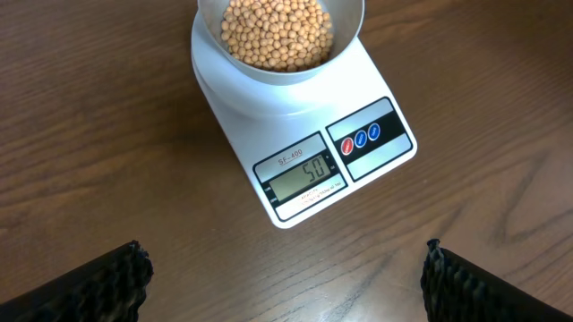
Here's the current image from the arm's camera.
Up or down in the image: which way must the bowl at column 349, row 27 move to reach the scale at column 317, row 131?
down
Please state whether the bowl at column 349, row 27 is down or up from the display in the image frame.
up
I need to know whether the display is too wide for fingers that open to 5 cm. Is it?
no
